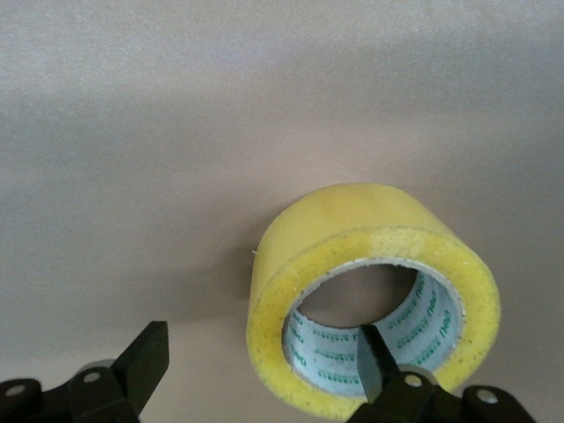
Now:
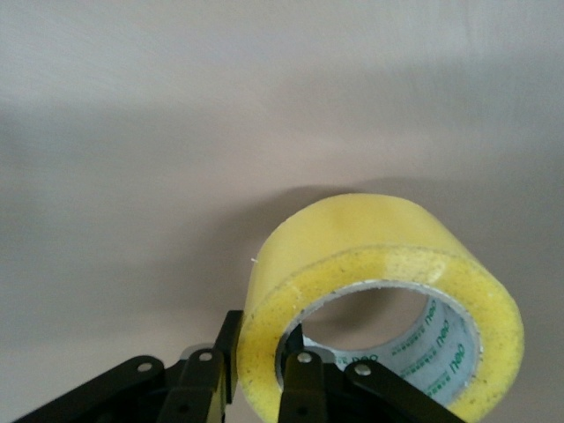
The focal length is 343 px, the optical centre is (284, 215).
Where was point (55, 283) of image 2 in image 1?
[11, 259]
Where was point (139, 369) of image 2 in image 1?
on the gripper
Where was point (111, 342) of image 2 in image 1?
[83, 326]
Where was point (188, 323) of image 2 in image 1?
[168, 303]
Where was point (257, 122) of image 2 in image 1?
[234, 53]
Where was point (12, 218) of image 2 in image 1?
out of view
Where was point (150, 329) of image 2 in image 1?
[125, 310]
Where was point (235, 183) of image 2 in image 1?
[212, 133]
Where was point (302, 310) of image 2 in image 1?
moved
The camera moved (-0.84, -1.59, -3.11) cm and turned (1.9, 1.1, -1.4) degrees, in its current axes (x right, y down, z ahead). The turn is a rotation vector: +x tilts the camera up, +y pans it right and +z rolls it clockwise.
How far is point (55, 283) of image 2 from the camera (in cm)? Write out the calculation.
In image 1: (11, 259)
Lens distortion: small
Without the rotation = (11, 259) rotated by (-1.9, -1.1, 1.4) degrees = (-2, 264)
Parallax in x = -2 - 55 = -57 px
Pixels from centre = -2 - 284 = -286 px
Depth = (focal length * move right - pixels from centre * move ahead) / parallax = (343 * (-0.84) - (-286) * (-3.11)) / (-57) = (-288.12 - 889.46) / (-57) = -1177.58 / (-57) = 20.7 cm
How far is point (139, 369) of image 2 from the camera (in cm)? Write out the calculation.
In image 1: it moves with the camera, so can't triangulate
Depth by eye ≈ 10.9 cm
